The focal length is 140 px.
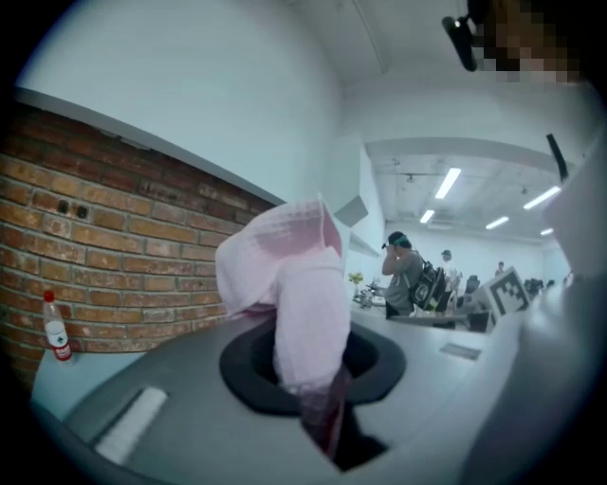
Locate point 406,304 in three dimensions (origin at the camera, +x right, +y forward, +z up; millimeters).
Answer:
(904, 1046, -606)

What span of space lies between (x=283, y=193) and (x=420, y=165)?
2.923 m

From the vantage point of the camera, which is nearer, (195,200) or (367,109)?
(195,200)

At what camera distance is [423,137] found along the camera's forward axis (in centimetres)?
71.8

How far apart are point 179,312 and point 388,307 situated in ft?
4.889

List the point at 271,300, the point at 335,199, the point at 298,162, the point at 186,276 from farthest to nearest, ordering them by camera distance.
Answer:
the point at 335,199 > the point at 298,162 > the point at 186,276 > the point at 271,300

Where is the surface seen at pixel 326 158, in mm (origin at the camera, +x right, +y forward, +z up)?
(154, 910, 536)

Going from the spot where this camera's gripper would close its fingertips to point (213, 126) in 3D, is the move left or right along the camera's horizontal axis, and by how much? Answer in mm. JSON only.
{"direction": "left", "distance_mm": 277}

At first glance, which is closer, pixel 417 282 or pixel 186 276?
pixel 186 276

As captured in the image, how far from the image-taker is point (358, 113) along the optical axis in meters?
1.023

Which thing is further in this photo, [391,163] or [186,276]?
[391,163]

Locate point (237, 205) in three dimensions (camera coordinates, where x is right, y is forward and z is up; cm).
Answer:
(-28.4, 57.2, 13.4)

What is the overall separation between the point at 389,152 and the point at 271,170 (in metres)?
1.058

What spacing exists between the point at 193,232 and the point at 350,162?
0.981 m

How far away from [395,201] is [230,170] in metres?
4.596

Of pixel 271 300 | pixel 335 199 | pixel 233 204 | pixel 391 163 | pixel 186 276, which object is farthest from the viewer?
pixel 391 163

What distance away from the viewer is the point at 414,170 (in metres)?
2.277

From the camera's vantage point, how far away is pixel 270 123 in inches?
19.51

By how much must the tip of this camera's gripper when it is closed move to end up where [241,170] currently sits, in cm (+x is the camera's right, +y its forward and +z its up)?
(-21.6, 31.9, 27.1)

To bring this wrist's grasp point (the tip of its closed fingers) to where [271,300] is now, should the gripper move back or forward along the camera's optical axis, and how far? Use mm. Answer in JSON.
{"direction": "back", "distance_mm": 21}

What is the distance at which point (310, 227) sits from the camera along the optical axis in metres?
0.097

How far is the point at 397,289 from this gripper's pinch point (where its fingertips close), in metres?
1.372

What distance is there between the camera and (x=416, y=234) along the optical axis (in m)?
4.615

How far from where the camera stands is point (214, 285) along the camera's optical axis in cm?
51.0

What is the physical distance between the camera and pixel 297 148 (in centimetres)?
65.1

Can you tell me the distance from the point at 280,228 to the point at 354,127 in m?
1.395

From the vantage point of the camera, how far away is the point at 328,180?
0.956 metres
